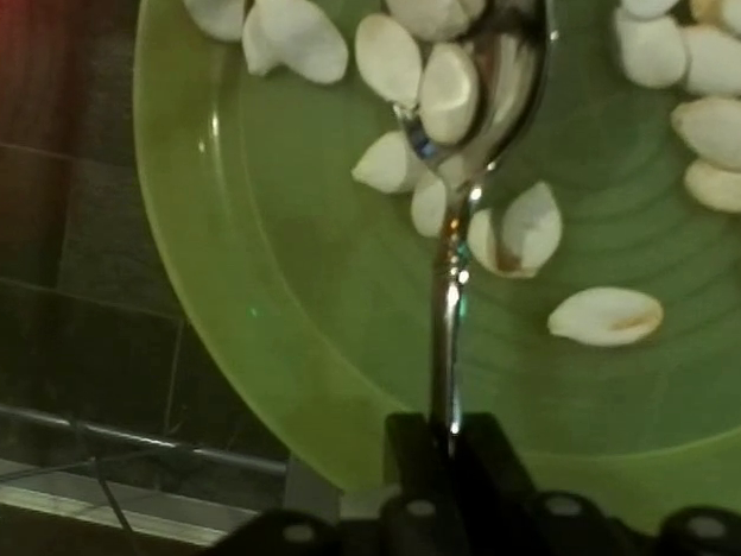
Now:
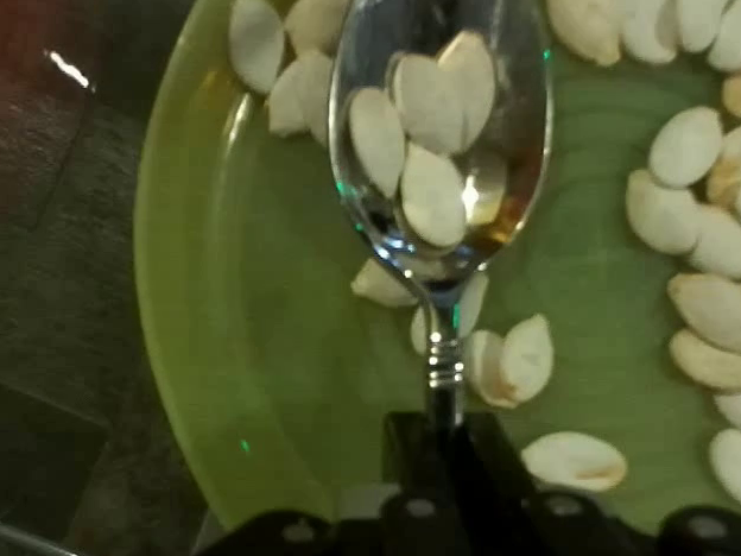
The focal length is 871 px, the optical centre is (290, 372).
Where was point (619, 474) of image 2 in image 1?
[656, 319]
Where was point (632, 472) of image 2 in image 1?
[669, 314]
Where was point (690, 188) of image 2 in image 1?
[670, 13]
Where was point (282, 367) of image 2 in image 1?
[310, 284]
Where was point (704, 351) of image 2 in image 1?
[720, 177]
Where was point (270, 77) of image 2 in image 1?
[237, 25]
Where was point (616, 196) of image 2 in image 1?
[598, 43]
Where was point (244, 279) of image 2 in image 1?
[258, 214]
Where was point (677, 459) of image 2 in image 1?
[715, 290]
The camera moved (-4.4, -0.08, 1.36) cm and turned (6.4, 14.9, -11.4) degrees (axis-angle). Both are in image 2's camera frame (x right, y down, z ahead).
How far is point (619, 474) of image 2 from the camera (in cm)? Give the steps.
Same point in image 1: (656, 319)
Lens distortion: small
Without the rotation = (656, 319) rotated by (-6.4, -14.9, 11.4) degrees = (406, 464)
Disparity in x = 406 - 619 = -213 px
Pixels from centre = 406 - 290 = 116 px
Depth = (focal length · move right - pixels from centre · move ahead) / disparity = (871 · (-4.4) - 116 · 1.36) / (-213) = (-3832.4 - 157.76) / (-213) = -3990.16 / (-213) = 18.7 cm
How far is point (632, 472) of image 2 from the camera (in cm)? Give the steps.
Same point in image 1: (669, 314)
Lens distortion: small
Without the rotation = (669, 314) rotated by (-6.4, -14.9, 11.4) degrees = (418, 461)
Disparity in x = 418 - 632 = -214 px
Pixels from centre = 418 - 290 = 128 px
Depth = (focal length · move right - pixels from centre · move ahead) / disparity = (871 · (-4.4) - 128 · 1.36) / (-214) = (-3832.4 - 174.08) / (-214) = -4006.48 / (-214) = 18.7 cm
